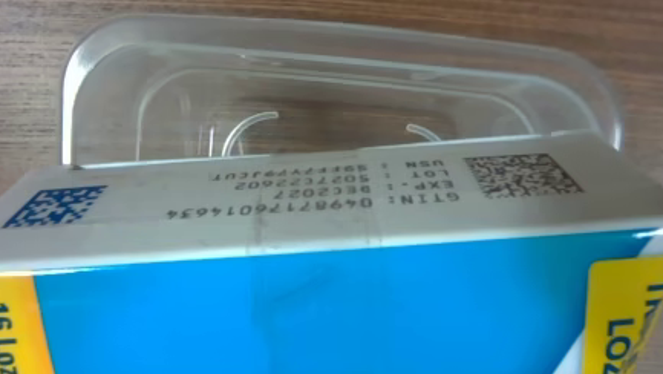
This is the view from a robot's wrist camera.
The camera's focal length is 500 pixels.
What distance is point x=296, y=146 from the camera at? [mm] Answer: approx. 217 mm
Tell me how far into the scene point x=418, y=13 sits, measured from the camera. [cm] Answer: approx. 20.8 cm
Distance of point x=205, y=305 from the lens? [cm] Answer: approx. 5.2 cm
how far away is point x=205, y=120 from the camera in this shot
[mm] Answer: approx. 217 mm
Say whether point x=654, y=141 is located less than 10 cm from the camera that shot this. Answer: no
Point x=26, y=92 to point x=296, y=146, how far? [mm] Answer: approx. 120 mm
